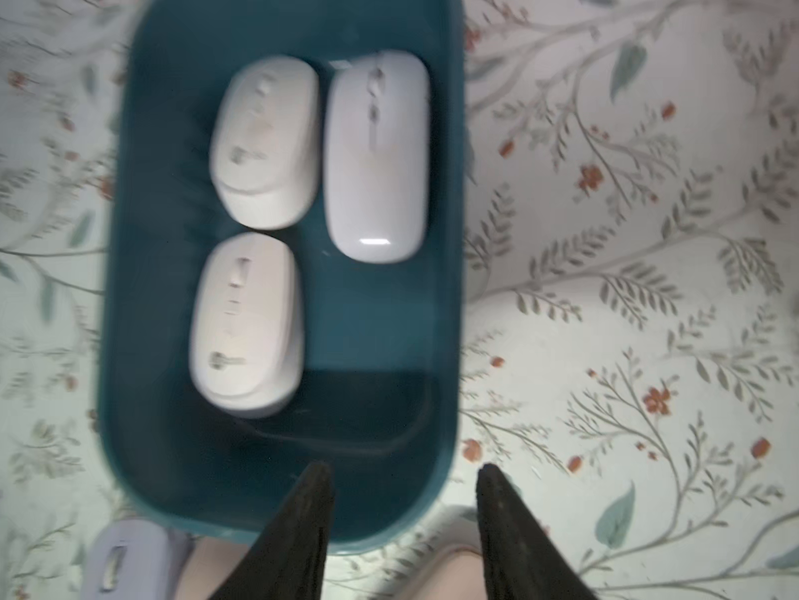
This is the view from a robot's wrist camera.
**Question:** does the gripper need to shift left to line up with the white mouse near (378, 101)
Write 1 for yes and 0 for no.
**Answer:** 1

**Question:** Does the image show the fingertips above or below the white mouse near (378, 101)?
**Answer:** below

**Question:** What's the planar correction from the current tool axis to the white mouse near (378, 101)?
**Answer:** 0.6 in to the left, 3.7 in up

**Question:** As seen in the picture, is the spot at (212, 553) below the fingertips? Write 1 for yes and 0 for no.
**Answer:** 1

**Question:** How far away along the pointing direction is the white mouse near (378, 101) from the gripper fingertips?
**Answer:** 5.5 in

